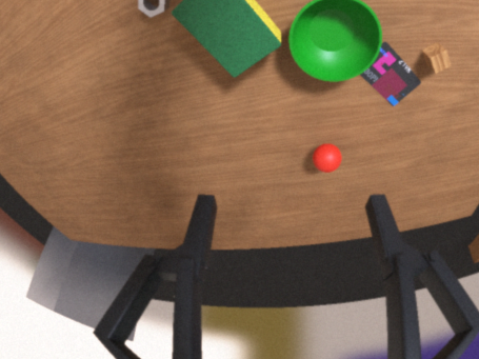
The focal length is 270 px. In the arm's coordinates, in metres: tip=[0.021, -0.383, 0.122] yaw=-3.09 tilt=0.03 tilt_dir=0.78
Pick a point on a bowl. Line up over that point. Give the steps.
Bowl: pixel (335, 37)
Spot straight below the gripper: (286, 34)
Gap right in the image: about 0.056 m
Gap up in the image: about 0.001 m
Image right, in the arm's axes = (cos(yaw), sin(yaw)) = (cos(-3.09), sin(-3.09)) = (-0.999, -0.052)
Image up, in the arm's axes = (-sin(yaw), cos(yaw)) = (0.052, -0.999)
Move = gap right * image right + gap up * image up = 0.056 * (-0.999, -0.052) + 0.001 * (0.052, -0.999) = (-0.056, -0.004) m
Goal = tip + move = (0.021, -0.383) + (-0.056, -0.004) = (-0.035, -0.387) m
Distance to move = sqrt((-0.056)^2 + (-0.004)^2) = 0.056 m
Lined up already (within 0.02 m)? 0.056 >= 0.02, so no
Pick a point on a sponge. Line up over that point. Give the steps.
Sponge: pixel (228, 22)
Spot straight below the gripper: (286, 34)
Gap right in the image: about -0.057 m
Gap up in the image: about 0.028 m
Image right, in the arm's axes = (cos(yaw), sin(yaw)) = (cos(-3.09), sin(-3.09)) = (-0.999, -0.052)
Image up, in the arm's axes = (-sin(yaw), cos(yaw)) = (0.052, -0.999)
Move = gap right * image right + gap up * image up = -0.057 * (-0.999, -0.052) + 0.028 * (0.052, -0.999) = (0.058, -0.025) m
Goal = tip + move = (0.021, -0.383) + (0.058, -0.025) = (0.079, -0.408) m
Distance to move = sqrt(0.058^2 + (-0.025)^2) = 0.063 m
Lined up already (within 0.02 m)? 0.063 >= 0.02, so no
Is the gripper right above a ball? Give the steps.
Ball: pixel (326, 158)
Spot straight below the gripper: (286, 34)
Gap right in the image: about 0.063 m
Gap up in the image: about -0.160 m
Image right, in the arm's axes = (cos(yaw), sin(yaw)) = (cos(-3.09), sin(-3.09)) = (-0.999, -0.052)
Image up, in the arm's axes = (-sin(yaw), cos(yaw)) = (0.052, -0.999)
Move = gap right * image right + gap up * image up = 0.063 * (-0.999, -0.052) + (-0.160) * (0.052, -0.999) = (-0.071, 0.157) m
Goal = tip + move = (0.021, -0.383) + (-0.071, 0.157) = (-0.050, -0.226) m
Distance to move = sqrt((-0.071)^2 + 0.157^2) = 0.172 m
Lined up (within 0.02 m)? 0.172 >= 0.02, so no
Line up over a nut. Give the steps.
Nut: pixel (148, 5)
Spot straight below the gripper: (286, 34)
Gap right in the image: about -0.155 m
Gap up in the image: about 0.046 m
Image right, in the arm's axes = (cos(yaw), sin(yaw)) = (cos(-3.09), sin(-3.09)) = (-0.999, -0.052)
Image up, in the arm's axes = (-sin(yaw), cos(yaw)) = (0.052, -0.999)
Move = gap right * image right + gap up * image up = -0.155 * (-0.999, -0.052) + 0.046 * (0.052, -0.999) = (0.157, -0.038) m
Goal = tip + move = (0.021, -0.383) + (0.157, -0.038) = (0.178, -0.421) m
Distance to move = sqrt(0.157^2 + (-0.038)^2) = 0.162 m
Lined up already (within 0.02 m)? 0.162 >= 0.02, so no
